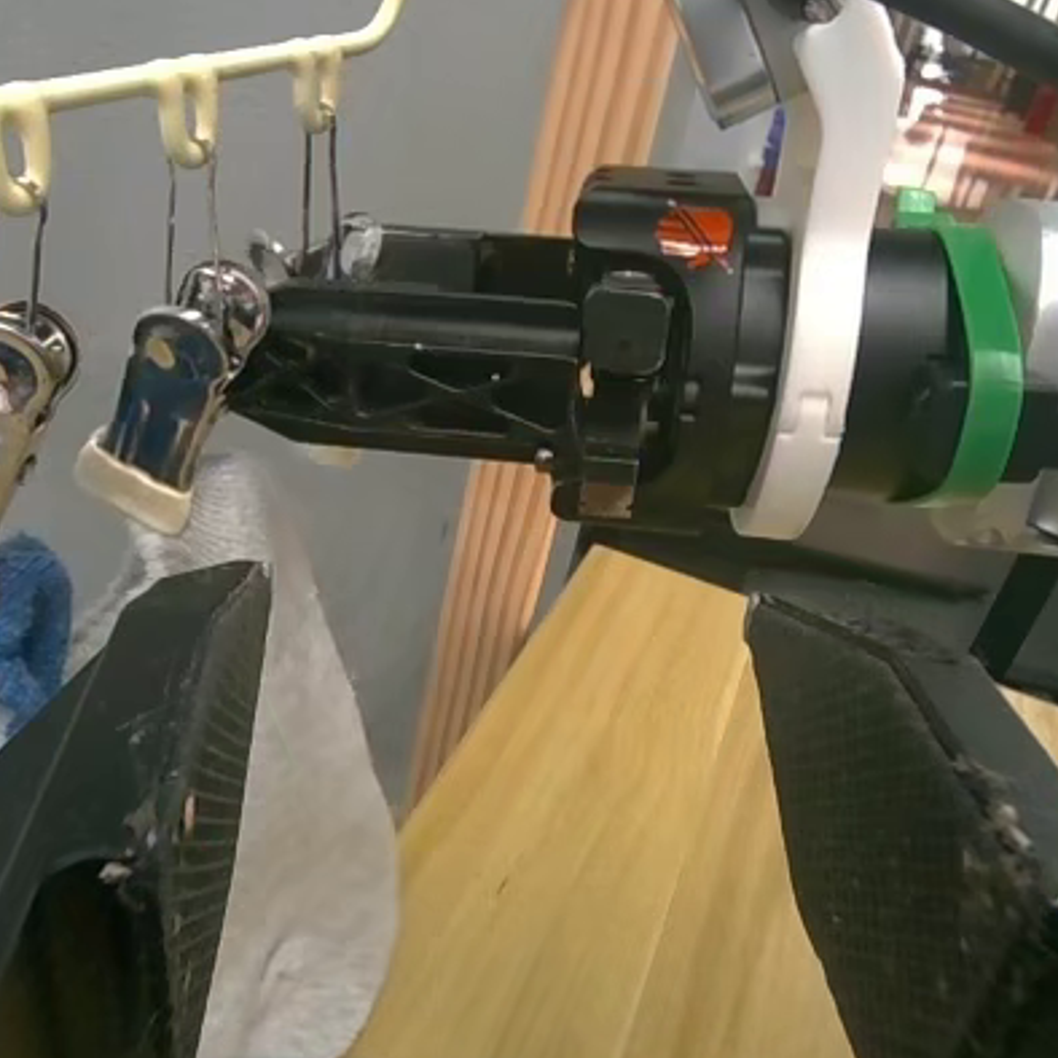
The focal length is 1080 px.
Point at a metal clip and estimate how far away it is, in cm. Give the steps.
Position in the image: (197, 342)
Endpoints: (127, 368), (221, 408)
Apparent size = sqrt((221 - 127)^2 + (408 - 368)^2) = 102 px
True size ≈ 1.4 cm
Depth = focal length * true size / apparent size = 1080 * 1.4 / 102 = 14.8 cm
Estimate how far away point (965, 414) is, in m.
0.157
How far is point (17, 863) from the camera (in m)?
0.063
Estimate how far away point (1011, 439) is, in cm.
15.8
